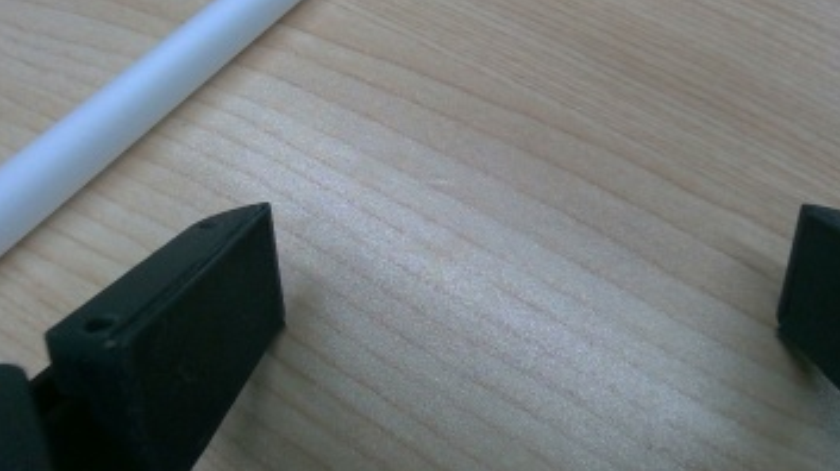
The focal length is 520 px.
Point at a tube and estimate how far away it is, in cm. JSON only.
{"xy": [170, 65], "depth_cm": 11.3}
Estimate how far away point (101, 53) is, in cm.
12.6
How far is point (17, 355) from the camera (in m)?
0.095
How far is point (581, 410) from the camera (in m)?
0.090
